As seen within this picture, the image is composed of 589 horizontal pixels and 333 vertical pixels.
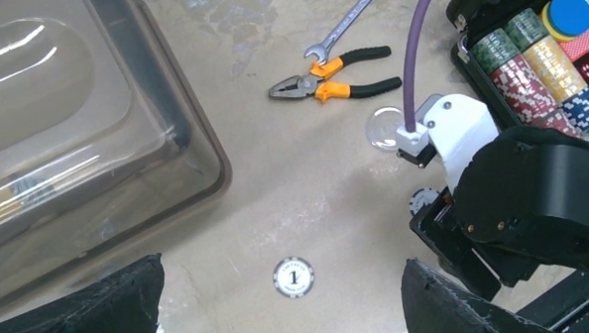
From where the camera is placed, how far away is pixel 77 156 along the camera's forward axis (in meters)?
0.226

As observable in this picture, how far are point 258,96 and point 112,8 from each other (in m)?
0.218

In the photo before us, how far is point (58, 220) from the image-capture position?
243 millimetres

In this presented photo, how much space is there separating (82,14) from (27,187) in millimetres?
99

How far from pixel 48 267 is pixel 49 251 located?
0.027 metres

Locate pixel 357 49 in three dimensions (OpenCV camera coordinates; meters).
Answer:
(0.070, -0.130, 0.481)

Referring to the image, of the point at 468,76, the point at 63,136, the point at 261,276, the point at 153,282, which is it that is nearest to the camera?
the point at 153,282

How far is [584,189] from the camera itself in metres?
0.189

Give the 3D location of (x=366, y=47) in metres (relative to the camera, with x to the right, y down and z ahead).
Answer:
(0.080, -0.132, 0.481)

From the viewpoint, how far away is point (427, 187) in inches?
17.65

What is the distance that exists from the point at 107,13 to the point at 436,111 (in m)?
0.221

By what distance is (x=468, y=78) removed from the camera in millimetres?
476

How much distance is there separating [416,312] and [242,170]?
13.04 inches

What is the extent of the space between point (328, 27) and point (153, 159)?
0.310 m

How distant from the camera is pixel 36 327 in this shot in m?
0.083

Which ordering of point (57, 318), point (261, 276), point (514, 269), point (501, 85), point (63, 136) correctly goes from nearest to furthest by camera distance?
point (57, 318)
point (63, 136)
point (514, 269)
point (261, 276)
point (501, 85)

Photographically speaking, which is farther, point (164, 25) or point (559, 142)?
point (164, 25)

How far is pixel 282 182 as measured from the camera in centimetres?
43.9

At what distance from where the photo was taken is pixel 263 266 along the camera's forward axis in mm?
418

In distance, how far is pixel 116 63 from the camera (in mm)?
238

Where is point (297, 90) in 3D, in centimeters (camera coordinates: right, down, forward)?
(0.4, -7.9, 45.2)

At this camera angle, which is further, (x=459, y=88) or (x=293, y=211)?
(x=459, y=88)

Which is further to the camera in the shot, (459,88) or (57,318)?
(459,88)
